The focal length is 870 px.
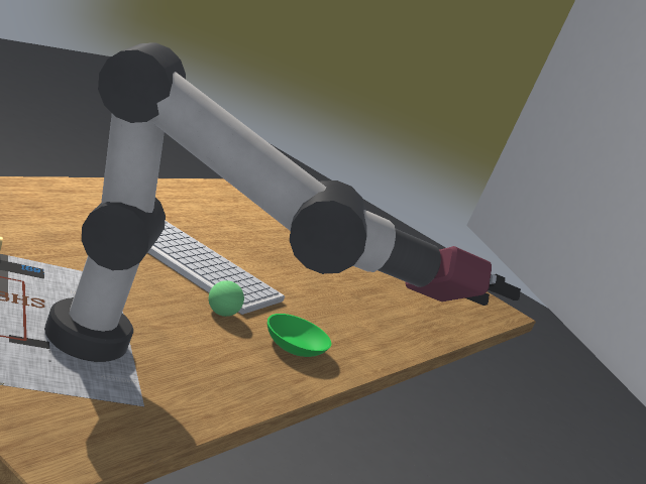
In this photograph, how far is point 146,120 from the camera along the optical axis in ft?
3.33

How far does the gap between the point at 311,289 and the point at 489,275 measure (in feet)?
2.10

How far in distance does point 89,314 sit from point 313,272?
2.230ft

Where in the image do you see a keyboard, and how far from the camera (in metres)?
[210,268], 1.500 metres

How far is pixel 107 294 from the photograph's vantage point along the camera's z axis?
110.4cm

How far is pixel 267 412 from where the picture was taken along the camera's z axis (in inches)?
46.09

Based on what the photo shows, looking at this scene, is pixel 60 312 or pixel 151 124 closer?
pixel 151 124

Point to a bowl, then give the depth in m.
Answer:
(298, 335), 1.417 m

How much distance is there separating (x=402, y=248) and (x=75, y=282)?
0.55 meters

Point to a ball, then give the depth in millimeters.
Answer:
(226,298), 1356 millimeters

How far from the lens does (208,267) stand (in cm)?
150.0

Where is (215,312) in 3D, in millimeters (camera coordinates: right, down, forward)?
(-170, 111, 1373)

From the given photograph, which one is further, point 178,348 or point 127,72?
point 178,348

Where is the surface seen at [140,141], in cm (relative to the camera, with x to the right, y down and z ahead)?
(-21.8, -12.0, 104.1)

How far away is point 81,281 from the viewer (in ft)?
3.65

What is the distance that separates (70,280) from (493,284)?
2.070ft

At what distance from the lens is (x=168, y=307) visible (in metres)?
1.34

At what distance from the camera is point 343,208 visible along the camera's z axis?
0.94m

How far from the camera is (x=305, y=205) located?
0.95m
